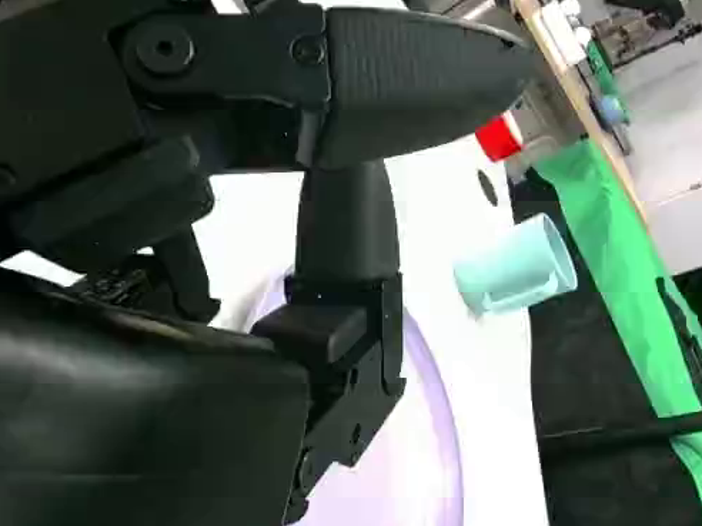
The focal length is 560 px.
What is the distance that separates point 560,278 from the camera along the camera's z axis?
510mm

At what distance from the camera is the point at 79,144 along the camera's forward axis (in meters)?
0.062

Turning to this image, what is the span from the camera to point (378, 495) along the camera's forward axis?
1.042ft

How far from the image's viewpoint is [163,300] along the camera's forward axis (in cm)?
10.9

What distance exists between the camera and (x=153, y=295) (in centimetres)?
10.7

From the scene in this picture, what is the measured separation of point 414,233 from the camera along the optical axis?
497mm

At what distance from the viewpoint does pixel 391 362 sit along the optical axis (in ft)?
0.380
